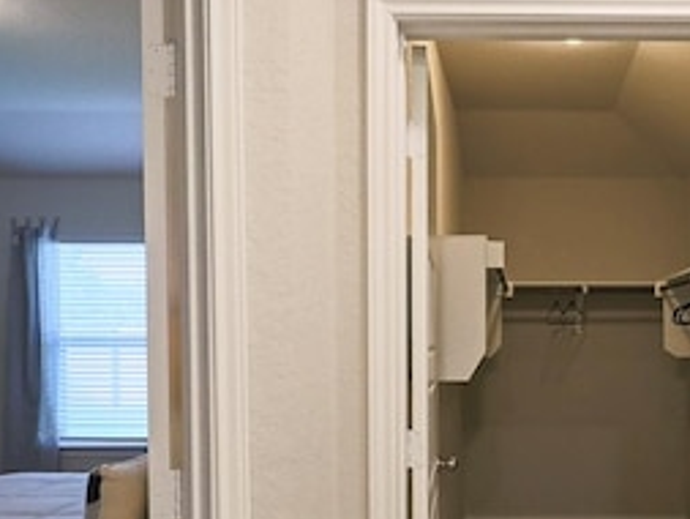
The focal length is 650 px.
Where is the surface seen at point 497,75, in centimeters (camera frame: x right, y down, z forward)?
(86, -97, 358)

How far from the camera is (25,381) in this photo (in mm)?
5781

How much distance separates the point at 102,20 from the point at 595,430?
3718 millimetres

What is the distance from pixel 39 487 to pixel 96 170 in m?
2.86

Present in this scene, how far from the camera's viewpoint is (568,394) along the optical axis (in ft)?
14.5

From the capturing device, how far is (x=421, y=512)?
1503mm

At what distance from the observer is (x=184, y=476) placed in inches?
50.2

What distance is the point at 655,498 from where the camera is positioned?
4.15m

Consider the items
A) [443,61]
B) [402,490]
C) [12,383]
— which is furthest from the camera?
[12,383]

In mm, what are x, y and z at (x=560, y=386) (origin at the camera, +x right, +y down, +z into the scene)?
(1579, 921, 4459)

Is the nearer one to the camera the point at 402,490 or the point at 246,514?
the point at 246,514

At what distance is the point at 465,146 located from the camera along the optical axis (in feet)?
14.2

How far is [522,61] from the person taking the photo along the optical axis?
134 inches

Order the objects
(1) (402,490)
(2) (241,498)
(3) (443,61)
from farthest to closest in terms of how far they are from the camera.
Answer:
(3) (443,61)
(1) (402,490)
(2) (241,498)

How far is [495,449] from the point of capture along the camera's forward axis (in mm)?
4522

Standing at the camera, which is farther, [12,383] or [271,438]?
[12,383]

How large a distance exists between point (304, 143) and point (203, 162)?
0.21 m

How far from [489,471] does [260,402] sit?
367cm

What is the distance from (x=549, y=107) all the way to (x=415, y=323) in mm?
2853

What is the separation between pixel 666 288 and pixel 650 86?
3.84ft

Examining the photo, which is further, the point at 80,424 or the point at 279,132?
the point at 80,424

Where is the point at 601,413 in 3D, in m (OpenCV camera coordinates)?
(1.87, 1.12, 4.37)

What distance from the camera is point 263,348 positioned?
1.30 m
